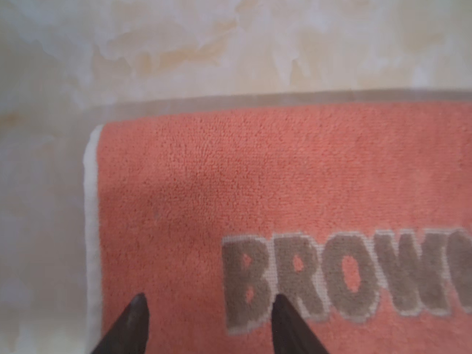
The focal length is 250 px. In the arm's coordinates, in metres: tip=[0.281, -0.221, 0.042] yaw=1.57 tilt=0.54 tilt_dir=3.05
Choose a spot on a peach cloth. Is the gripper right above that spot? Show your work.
Peach cloth: pixel (315, 170)
Going straight down, the gripper lands at: (204, 292)
Error right in the image ≈ 0.053 m
Error up in the image ≈ 0.051 m
Image right, in the arm's axes = (cos(yaw), sin(yaw)) = (cos(1.57), sin(1.57)) = (0.001, 1.000)
Image up, in the arm's axes = (-sin(yaw), cos(yaw)) = (-1.000, 0.001)
Move = error right * image right + error up * image up = 0.053 * (0.001, 1.000) + 0.051 * (-1.000, 0.001) = (-0.051, 0.053) m
Target = tip + move = (0.281, -0.221) + (-0.051, 0.053) = (0.230, -0.168) m
Distance to move = sqrt((-0.051)^2 + 0.053^2) = 0.074 m
Lined up (within 0.02 m)? 0.074 >= 0.02, so no
